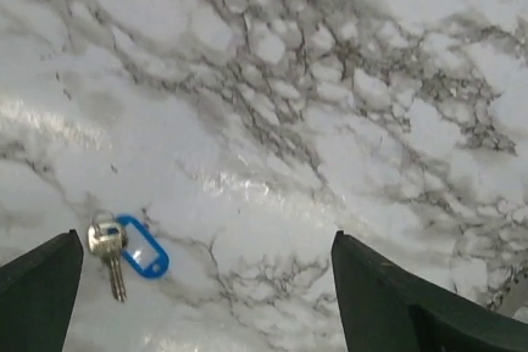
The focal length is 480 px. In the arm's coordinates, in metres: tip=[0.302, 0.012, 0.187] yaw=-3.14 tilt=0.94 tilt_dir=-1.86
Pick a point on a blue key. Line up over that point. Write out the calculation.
Blue key: pixel (132, 258)
Going straight down, the gripper lands at: (120, 218)
Gap right in the image ~ 0.007 m
Gap up in the image ~ -0.027 m
Image right, in the arm's axes = (cos(yaw), sin(yaw)) = (cos(-3.14), sin(-3.14)) = (-1.000, -0.002)
Image up, in the arm's axes = (-sin(yaw), cos(yaw)) = (0.002, -1.000)
Move = gap right * image right + gap up * image up = 0.007 * (-1.000, -0.002) + (-0.027) * (0.002, -1.000) = (-0.007, 0.027) m
Target = tip + move = (0.302, 0.012) + (-0.007, 0.027) = (0.295, 0.039) m
Length of the move = sqrt((-0.007)**2 + 0.027**2) = 0.028 m
Already lined up (within 0.02 m)? 0.028 >= 0.02, so no
